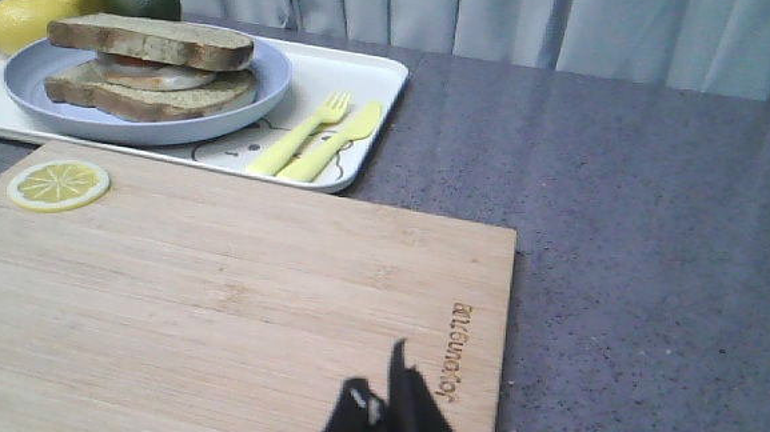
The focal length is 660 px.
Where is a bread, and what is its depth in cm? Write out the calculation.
Pixel: (150, 40)
Edges: (50, 23), (252, 55)
Apparent span = √((252 - 50)² + (55 - 23)²) = 205 px
Real span ≈ 15.5 cm
Depth = focal length × real span / apparent span = 660 × 15.5 / 205 = 49.9 cm
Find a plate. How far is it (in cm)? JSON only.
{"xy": [267, 82], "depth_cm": 57.0}
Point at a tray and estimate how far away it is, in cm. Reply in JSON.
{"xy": [380, 74], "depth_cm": 65.1}
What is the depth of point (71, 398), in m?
0.286
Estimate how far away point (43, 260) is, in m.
0.359
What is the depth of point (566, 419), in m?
0.317
